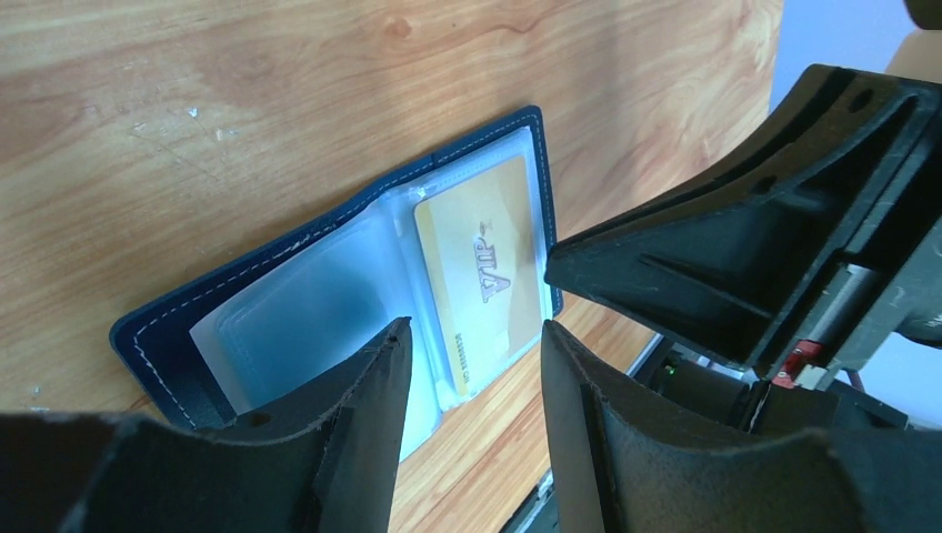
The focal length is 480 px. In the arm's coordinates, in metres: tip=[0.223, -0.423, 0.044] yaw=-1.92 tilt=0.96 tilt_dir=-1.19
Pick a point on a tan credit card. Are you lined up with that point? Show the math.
Tan credit card: pixel (472, 219)
Where the gripper would land if lowered straight down: (422, 305)
Error right in the picture ≈ 0.022 m
Error up in the picture ≈ 0.028 m
Picture right, in the arm's axes = (cos(yaw), sin(yaw)) = (cos(-1.92), sin(-1.92)) = (-0.342, -0.940)
Picture up, in the arm's axes = (-sin(yaw), cos(yaw)) = (0.940, -0.342)
Move = error right × picture right + error up × picture up = 0.022 × (-0.342, -0.940) + 0.028 × (0.940, -0.342) = (0.019, -0.030) m
Target = tip + move = (0.223, -0.423) + (0.019, -0.030) = (0.242, -0.453) m
Distance to move = √(0.019² + (-0.030)²) = 0.036 m
Lined up (within 0.02 m)? 0.036 ≥ 0.02, so no
